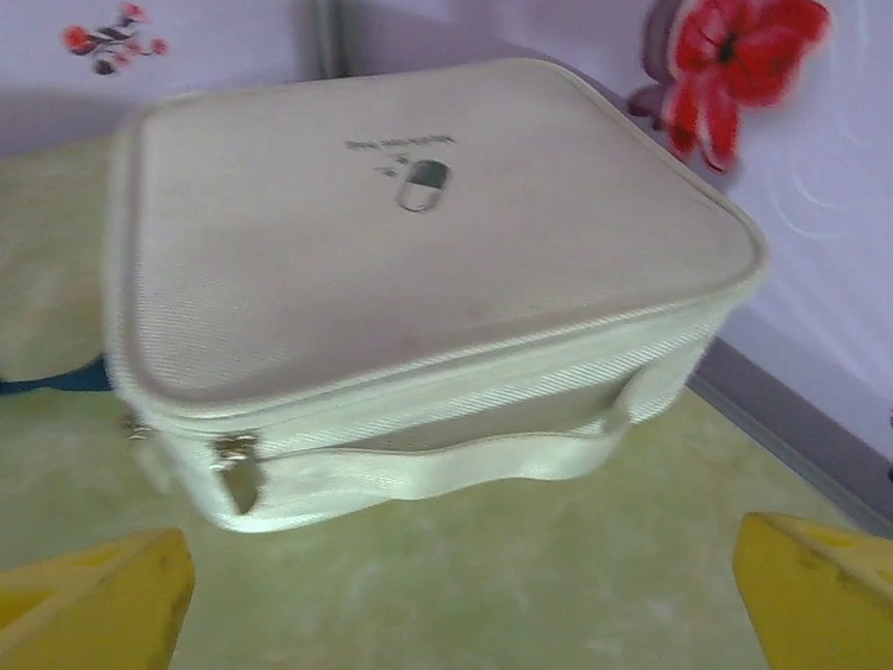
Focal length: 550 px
fingertip aim correction toward the white zipped case at 419,265 - 14 millimetres left; 10 millimetres up
axial distance tip to the white zipped case at 419,265 - 128 millimetres
